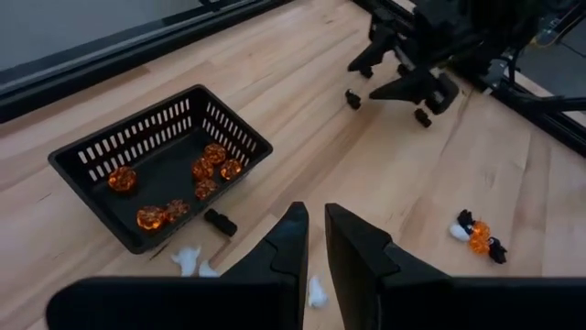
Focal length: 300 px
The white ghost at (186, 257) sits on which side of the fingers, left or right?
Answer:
Left.
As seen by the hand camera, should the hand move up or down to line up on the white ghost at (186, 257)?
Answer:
Down.
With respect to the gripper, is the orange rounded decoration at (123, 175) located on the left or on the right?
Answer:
Left.
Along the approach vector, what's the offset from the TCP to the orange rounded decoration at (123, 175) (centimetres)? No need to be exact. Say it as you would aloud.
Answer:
Seventeen centimetres.
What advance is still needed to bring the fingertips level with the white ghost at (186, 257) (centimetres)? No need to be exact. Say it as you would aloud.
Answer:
Twelve centimetres.
